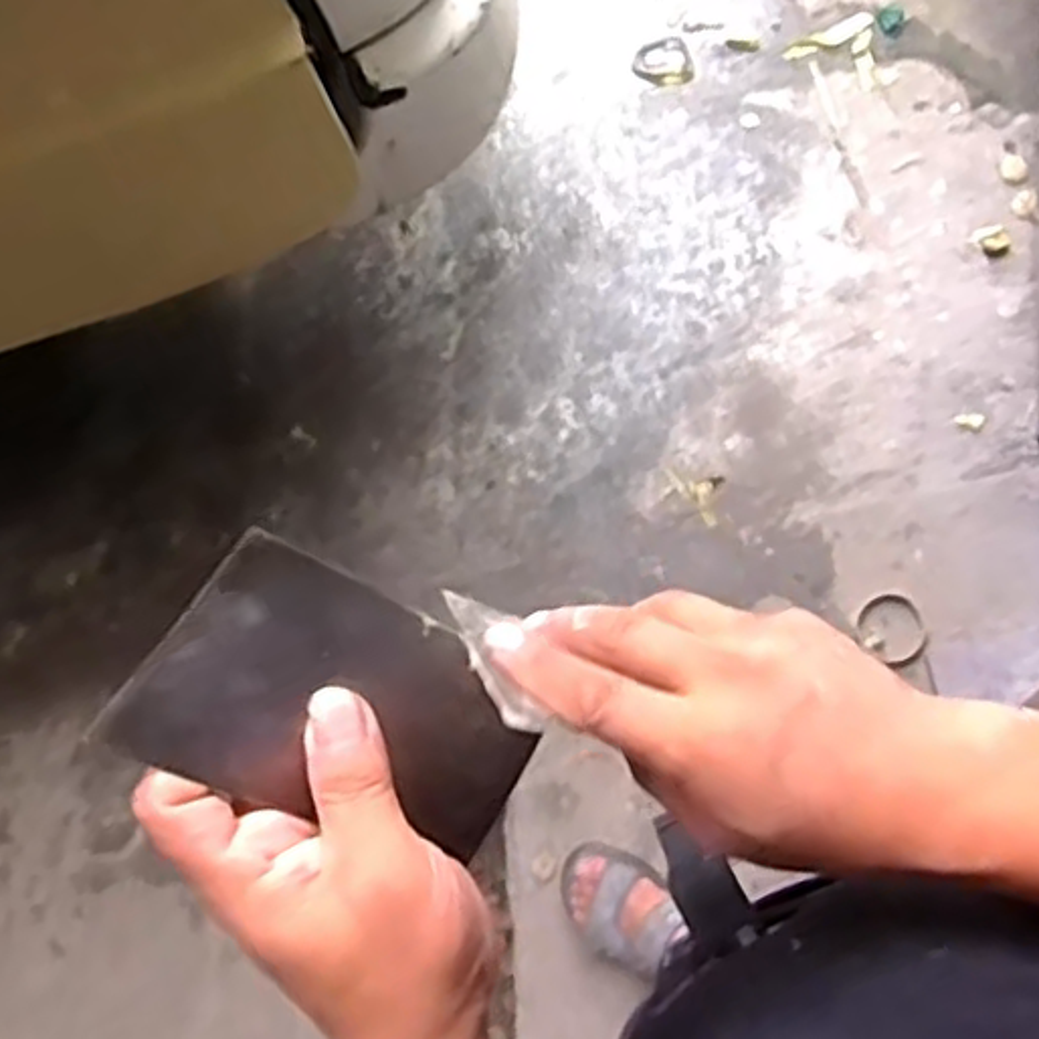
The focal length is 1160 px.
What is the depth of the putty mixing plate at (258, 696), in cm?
36.0
